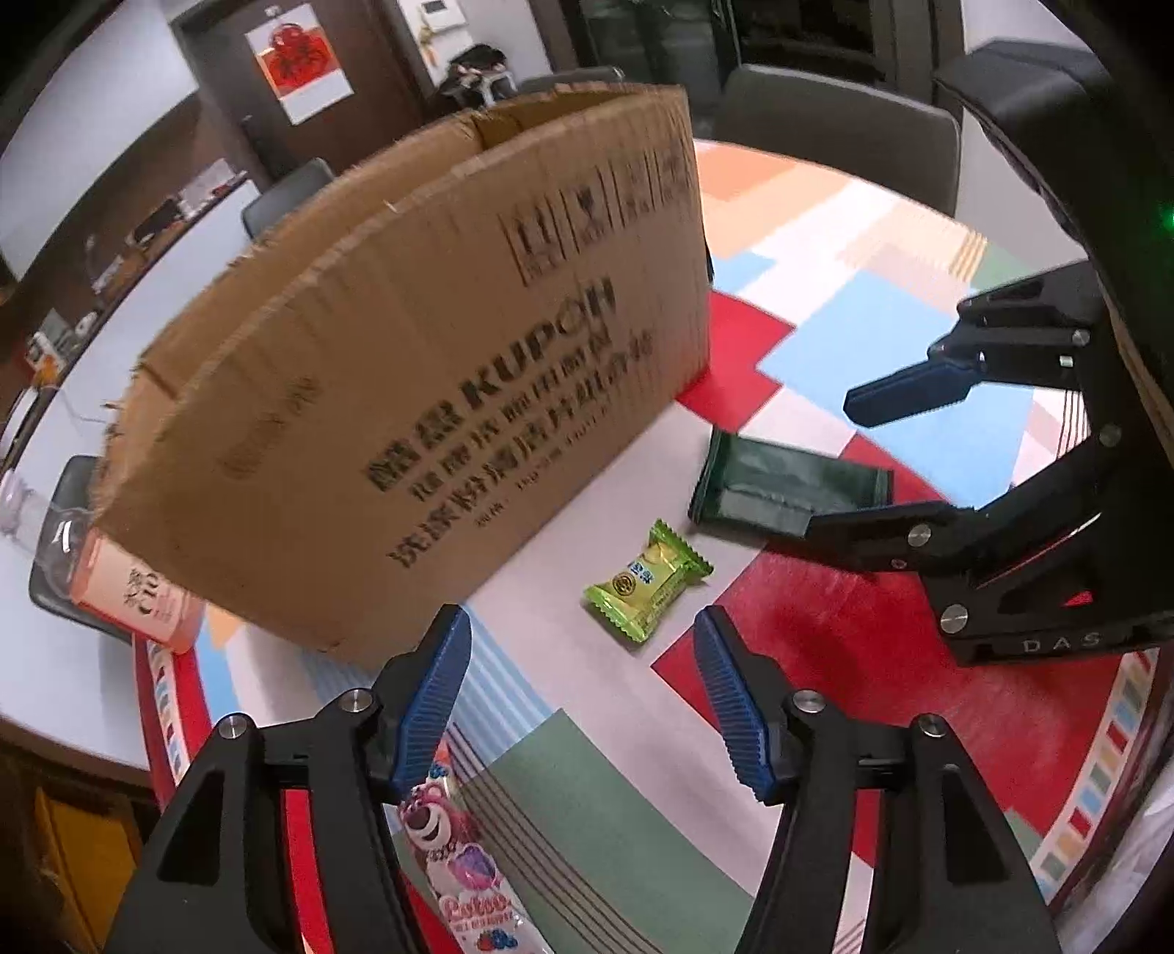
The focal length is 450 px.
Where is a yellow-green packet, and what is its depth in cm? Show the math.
Location: (642, 591)
Opposite edges: (610, 621), (685, 542)
Apparent span = sqrt((685 - 610)**2 + (621 - 542)**2) = 109 px
Physical span ~ 4.3 cm
Distance from the camera = focal length * physical span / apparent span = 450 * 4.3 / 109 = 17.8 cm
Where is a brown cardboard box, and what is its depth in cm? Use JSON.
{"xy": [430, 356], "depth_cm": 11.4}
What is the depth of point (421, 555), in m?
0.157
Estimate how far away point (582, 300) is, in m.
0.140
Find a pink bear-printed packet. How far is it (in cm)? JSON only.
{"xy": [442, 820], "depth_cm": 13.9}
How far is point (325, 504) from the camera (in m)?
0.115
